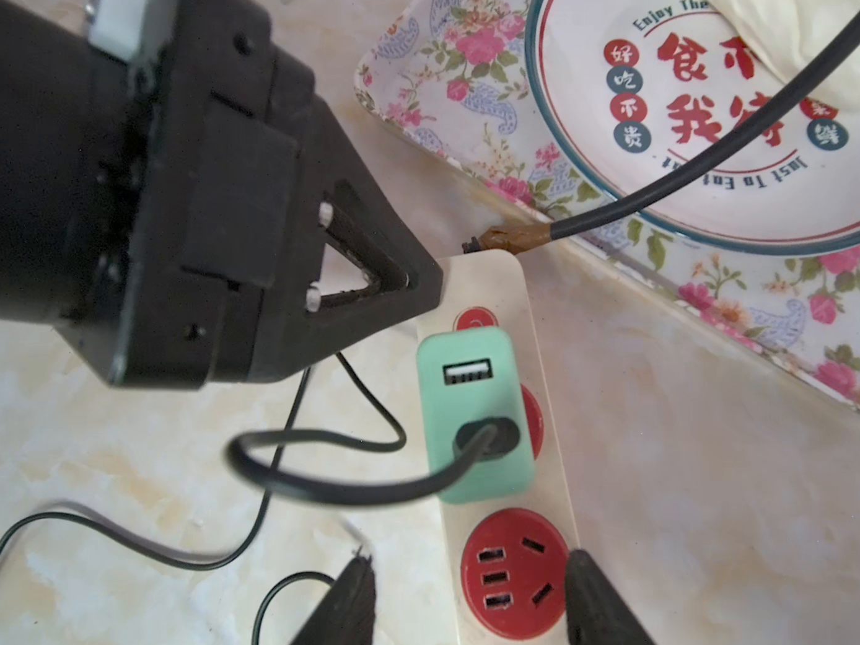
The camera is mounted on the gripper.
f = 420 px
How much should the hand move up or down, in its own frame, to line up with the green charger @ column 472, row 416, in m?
Shift 0.024 m up.
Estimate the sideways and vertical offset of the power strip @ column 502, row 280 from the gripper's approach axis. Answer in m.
You'd move 0.012 m right and 0.033 m up.
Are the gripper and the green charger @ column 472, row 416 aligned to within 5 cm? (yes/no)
yes
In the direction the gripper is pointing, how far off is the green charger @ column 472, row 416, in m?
0.025 m ahead.
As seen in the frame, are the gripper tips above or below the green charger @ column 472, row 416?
The gripper tips appear below the green charger @ column 472, row 416 in the frame.
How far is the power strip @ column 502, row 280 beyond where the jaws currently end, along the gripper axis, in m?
0.101 m from the fingertips.
